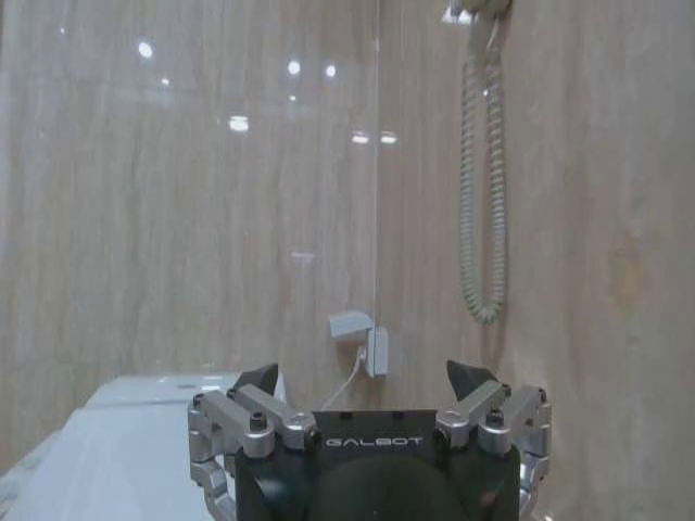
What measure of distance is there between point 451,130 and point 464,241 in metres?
0.156

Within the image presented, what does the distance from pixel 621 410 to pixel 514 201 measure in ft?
0.642

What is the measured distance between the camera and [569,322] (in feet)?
1.033

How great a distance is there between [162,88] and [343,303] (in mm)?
661

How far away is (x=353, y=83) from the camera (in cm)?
103.3

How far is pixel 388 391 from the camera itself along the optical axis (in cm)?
92.1

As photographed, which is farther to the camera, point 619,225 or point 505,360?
point 505,360

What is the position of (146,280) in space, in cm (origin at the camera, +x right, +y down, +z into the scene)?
(-52.5, 1.3, 89.5)

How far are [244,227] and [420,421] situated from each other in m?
0.885

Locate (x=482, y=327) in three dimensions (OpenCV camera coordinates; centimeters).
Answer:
(17.2, 5.3, 46.3)

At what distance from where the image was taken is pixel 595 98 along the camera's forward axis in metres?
0.292

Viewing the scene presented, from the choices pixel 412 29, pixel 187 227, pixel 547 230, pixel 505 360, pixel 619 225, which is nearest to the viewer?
pixel 619 225

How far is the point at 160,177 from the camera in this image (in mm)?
926

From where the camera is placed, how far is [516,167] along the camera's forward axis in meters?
0.397

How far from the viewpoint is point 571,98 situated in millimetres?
319

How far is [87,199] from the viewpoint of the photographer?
0.891m

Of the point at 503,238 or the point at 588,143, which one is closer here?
the point at 588,143

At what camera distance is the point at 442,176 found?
0.599 m

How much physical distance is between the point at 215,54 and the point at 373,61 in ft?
1.480

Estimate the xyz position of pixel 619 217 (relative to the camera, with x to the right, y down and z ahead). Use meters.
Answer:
(0.206, -0.033, 0.269)

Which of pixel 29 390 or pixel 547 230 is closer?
pixel 547 230

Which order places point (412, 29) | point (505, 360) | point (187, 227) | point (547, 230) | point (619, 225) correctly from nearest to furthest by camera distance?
1. point (619, 225)
2. point (547, 230)
3. point (505, 360)
4. point (412, 29)
5. point (187, 227)

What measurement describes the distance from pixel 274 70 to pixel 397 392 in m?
0.746
